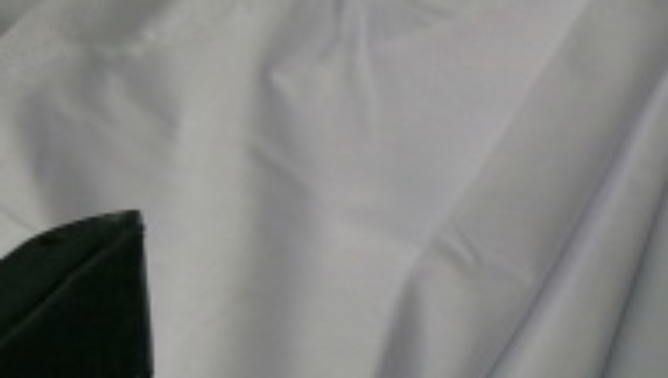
**Question:** Is the spot at pixel (x=302, y=309) at a shallower depth than the shorts at (x=386, y=113)?
**Answer:** yes

**Question:** What is the depth value of the spot at pixel (x=407, y=281)? No need to be exact.
**Answer:** That's 17 cm.

**Question:** For the spot at pixel (x=568, y=302) and the spot at pixel (x=222, y=78), whose distance to the camera is larger?
**Answer:** The more distant is the spot at pixel (x=222, y=78).

**Question:** The spot at pixel (x=225, y=141) is how far from the camera? No need to be exact.
**Answer:** Approximately 22 cm.

